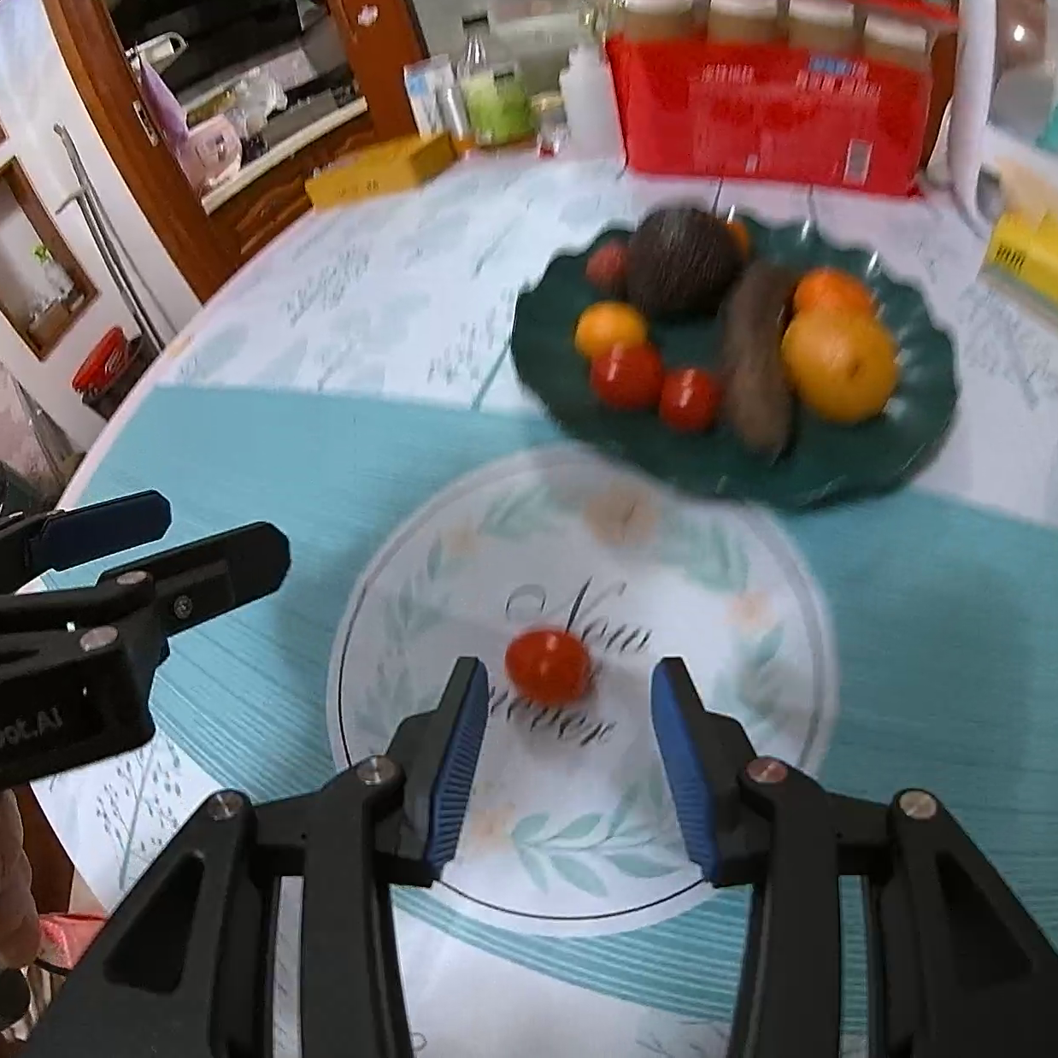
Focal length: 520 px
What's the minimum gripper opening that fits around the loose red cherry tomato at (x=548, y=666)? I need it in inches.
1.2 in.
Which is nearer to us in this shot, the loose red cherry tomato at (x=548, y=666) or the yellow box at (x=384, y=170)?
The loose red cherry tomato.
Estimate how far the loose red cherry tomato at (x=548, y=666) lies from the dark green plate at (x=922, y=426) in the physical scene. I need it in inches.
7.4 in.
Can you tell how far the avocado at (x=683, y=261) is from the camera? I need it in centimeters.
23.0 cm.
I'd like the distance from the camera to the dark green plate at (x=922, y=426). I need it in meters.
0.190 m.
